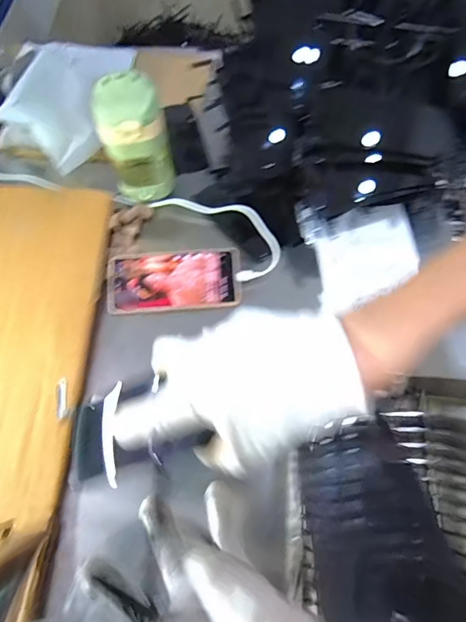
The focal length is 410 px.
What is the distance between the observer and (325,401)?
0.239m

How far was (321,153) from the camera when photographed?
474mm

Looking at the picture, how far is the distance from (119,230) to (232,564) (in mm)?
475

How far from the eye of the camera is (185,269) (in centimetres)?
51.6

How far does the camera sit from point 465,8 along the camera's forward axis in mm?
513

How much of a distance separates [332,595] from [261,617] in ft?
0.395

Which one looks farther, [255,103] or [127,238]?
[127,238]

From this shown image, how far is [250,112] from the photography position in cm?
48.3

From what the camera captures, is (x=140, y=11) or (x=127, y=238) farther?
(x=140, y=11)

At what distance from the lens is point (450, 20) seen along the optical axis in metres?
0.517

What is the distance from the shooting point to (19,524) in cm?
39.1

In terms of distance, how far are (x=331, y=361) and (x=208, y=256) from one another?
12.17 inches

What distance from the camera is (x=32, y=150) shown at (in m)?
0.637

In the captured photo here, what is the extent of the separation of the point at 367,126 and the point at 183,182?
27.3 cm

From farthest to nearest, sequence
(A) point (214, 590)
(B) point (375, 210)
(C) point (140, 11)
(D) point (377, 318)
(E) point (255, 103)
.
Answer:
1. (C) point (140, 11)
2. (B) point (375, 210)
3. (E) point (255, 103)
4. (D) point (377, 318)
5. (A) point (214, 590)

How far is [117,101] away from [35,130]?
0.647 ft

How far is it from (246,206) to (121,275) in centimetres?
18.9

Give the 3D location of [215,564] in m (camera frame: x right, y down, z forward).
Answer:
(-0.007, 0.099, 0.159)

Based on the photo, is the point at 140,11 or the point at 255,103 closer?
the point at 255,103

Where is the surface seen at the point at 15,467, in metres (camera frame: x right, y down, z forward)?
(-0.226, 0.162, 0.422)

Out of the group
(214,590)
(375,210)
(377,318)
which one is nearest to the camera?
(214,590)

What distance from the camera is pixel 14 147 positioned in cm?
63.6

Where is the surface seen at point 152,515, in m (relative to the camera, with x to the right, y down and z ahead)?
(-0.046, 0.118, 0.235)
